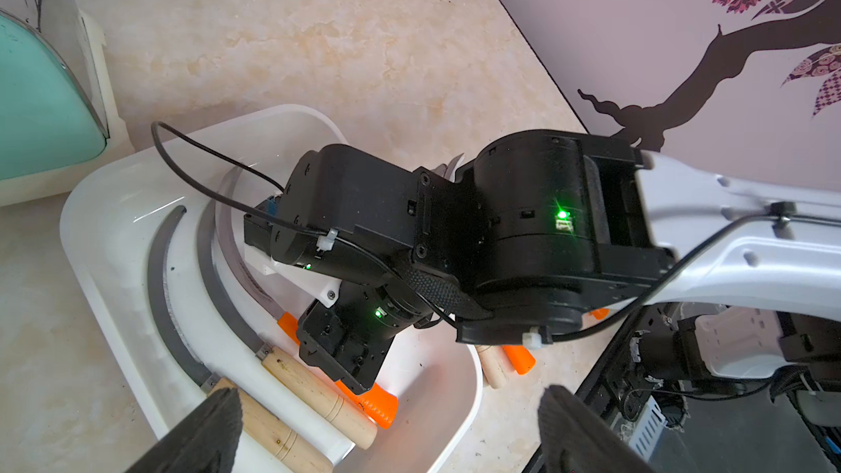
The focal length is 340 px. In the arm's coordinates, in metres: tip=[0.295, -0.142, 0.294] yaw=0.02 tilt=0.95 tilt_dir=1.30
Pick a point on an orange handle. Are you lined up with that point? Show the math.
Orange handle: at (377, 402)
Where the gripper would land if lowered vertically: (279, 386)
Offset right in the image ≈ 0.095 m
Offset up in the image ≈ -0.015 m
Image right, in the arm's axes = (cos(yaw), sin(yaw)) = (cos(0.02), sin(0.02)) = (1.000, 0.020)
Image up, in the arm's axes = (-sin(yaw), cos(yaw)) = (-0.020, 1.000)
Move = offset right × image right + offset up × image up = 0.095 × (1.000, 0.020) + (-0.015) × (-0.020, 1.000) = (0.095, -0.013) m
Target = tip + move = (0.295, -0.142) + (0.095, -0.013) = (0.390, -0.155) m
Distance to move = √(0.095² + (-0.013)²) = 0.096 m
Lined up (within 0.02 m)? 0.096 ≥ 0.02, so no
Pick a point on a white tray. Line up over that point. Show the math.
White tray: at (117, 205)
Where the gripper would land if lowered vertically: (279, 386)
Offset right in the image ≈ -0.153 m
Offset up in the image ≈ 0.133 m
Image right, in the arm's axes = (cos(yaw), sin(yaw)) = (cos(0.02), sin(0.02)) = (1.000, 0.020)
Image up, in the arm's axes = (-sin(yaw), cos(yaw)) = (-0.020, 1.000)
Move = offset right × image right + offset up × image up = -0.153 × (1.000, 0.020) + 0.133 × (-0.020, 1.000) = (-0.156, 0.130) m
Target = tip + move = (0.295, -0.142) + (-0.156, 0.130) = (0.139, -0.012) m
Distance to move = √((-0.156)² + 0.130²) = 0.203 m
Lined up already (within 0.02 m)? 0.203 ≥ 0.02, so no
